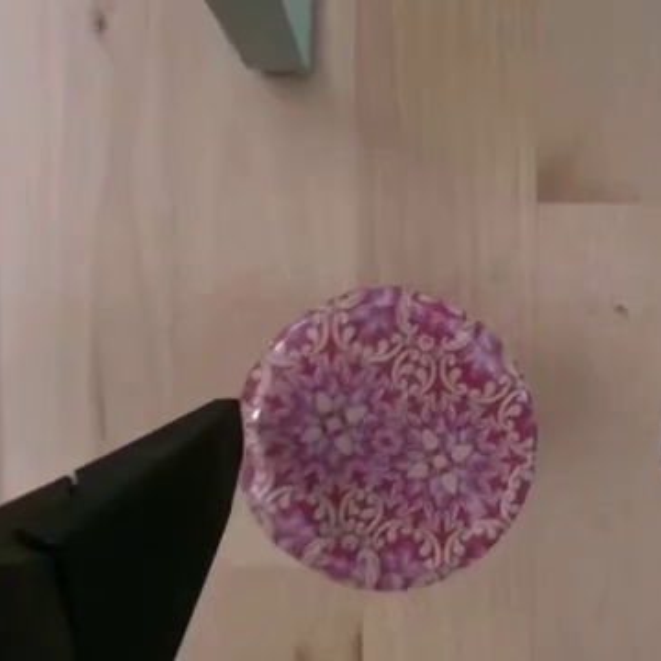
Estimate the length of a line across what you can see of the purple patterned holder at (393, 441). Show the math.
Real size ≈ 6.0 cm
Opposite edges: (388, 287), (388, 590)
Size in the image = 590 - 287 = 303 px
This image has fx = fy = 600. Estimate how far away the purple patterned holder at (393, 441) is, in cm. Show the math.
Depth = focal length * real size / size in the image = 600 * 6.0 / 303 = 11.9 cm
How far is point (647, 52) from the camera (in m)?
0.153
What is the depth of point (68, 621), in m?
0.061
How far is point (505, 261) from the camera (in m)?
0.156
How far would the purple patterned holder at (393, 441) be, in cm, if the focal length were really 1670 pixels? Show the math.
Depth = focal length * real size / size in the image = 1670 * 6.0 / 303 = 33.1 cm
